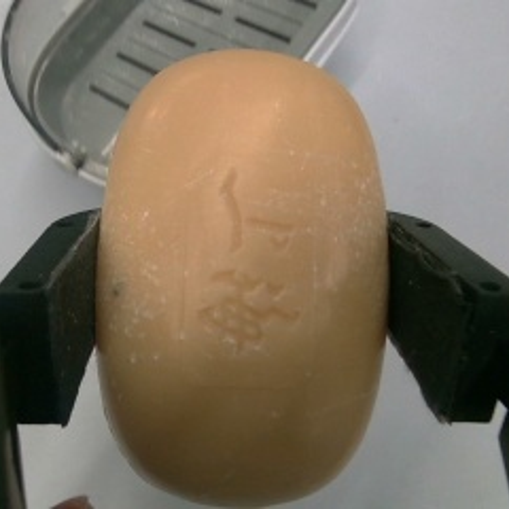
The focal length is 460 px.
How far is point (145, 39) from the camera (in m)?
0.168
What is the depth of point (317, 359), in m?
0.076
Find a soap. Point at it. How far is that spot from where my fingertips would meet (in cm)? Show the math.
Where the fingertips would meet: at (230, 234), depth ≈ 10.8 cm
Soap: at (242, 302), depth ≈ 7.5 cm
Forward = object depth - fingertip depth = 7.5 - 10.8 = -3.3 cm
Right of the fingertips ≈ 0.1 cm
Down from the fingertips ≈ 1.2 cm
Distance = sqrt(forward^2 + right^2 + down^2) = sqrt((-3.3)^2 + 0.1^2 + 1.2^2) = 3.5 cm
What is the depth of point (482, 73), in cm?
20.2
